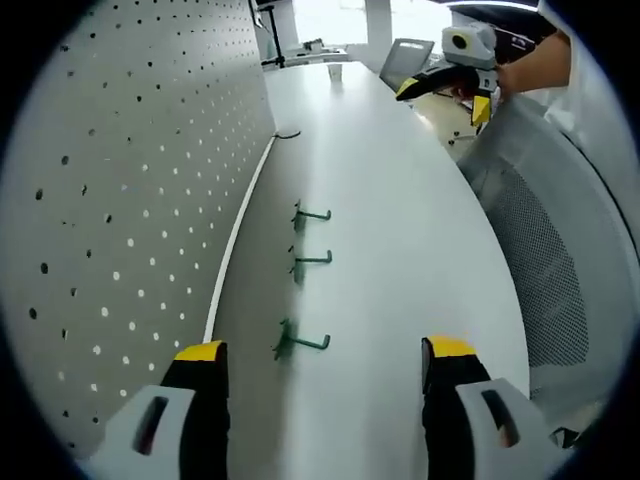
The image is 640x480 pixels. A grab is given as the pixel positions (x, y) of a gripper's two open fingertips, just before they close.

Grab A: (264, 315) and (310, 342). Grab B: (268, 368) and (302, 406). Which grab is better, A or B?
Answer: A

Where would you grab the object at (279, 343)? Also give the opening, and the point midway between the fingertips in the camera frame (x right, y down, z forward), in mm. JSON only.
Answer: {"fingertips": [[268, 336], [297, 344]], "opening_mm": 28, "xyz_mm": [-37, 88, 178]}

